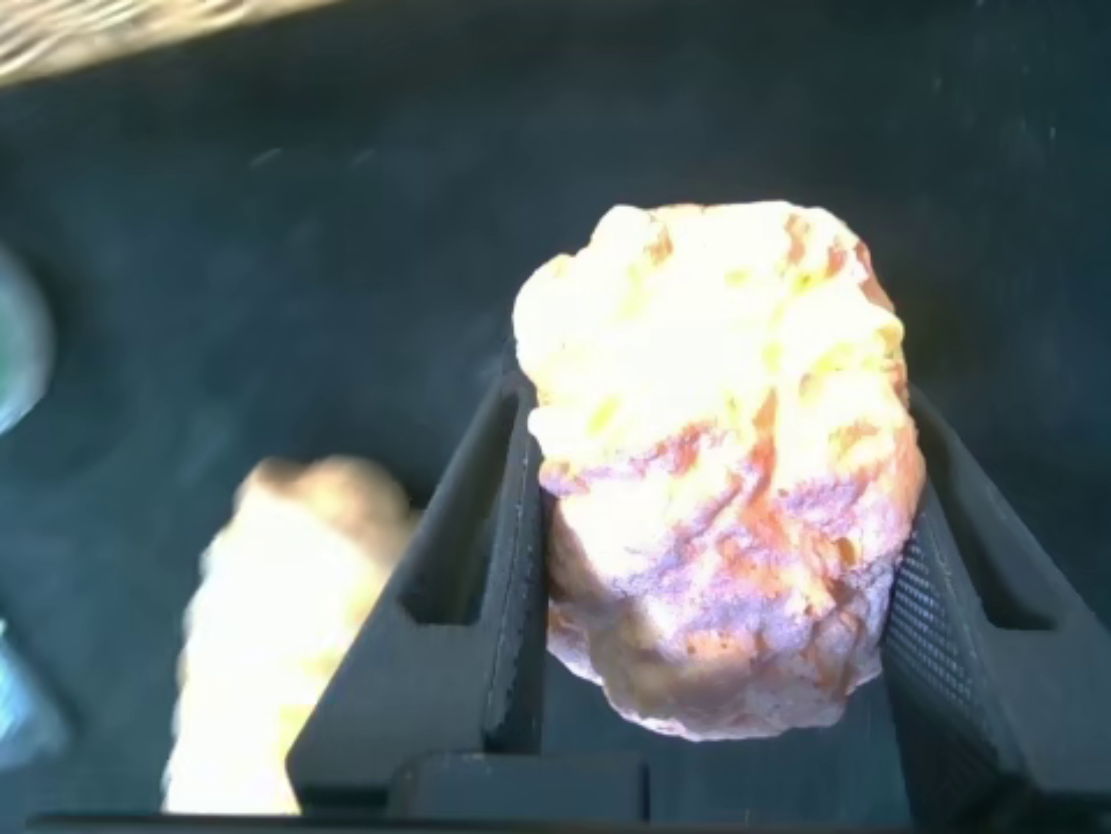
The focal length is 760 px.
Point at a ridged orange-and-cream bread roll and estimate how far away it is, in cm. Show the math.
Pixel: (709, 332)
Edges: (698, 207), (755, 735)
Span in the image = sqrt((755 - 698)^2 + (735 - 207)^2) = 531 px
Real span ≈ 7.1 cm
Depth = focal length * real span / span in the image = 760 * 7.1 / 531 = 10.2 cm
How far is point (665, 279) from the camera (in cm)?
9.9
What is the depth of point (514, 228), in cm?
18.3
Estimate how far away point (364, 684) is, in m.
0.071
